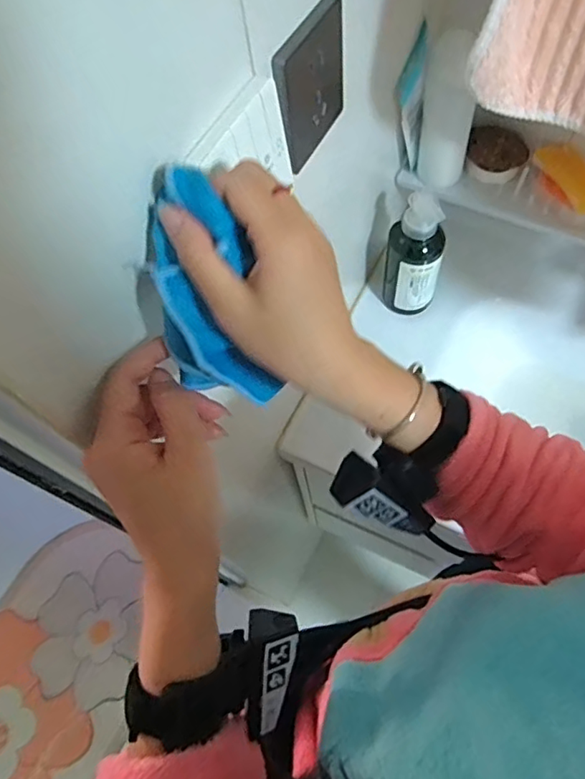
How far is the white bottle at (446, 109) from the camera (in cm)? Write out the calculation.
Edges: (455, 29), (441, 191)
Real size ≈ 19.0 cm
Apparent size = √((455 − 441)² + (191 − 29)²) = 163 px
Focal length ≈ 550 px
Depth = focal length × real size ÷ apparent size = 550 × 19.0 ÷ 163 = 64.1 cm
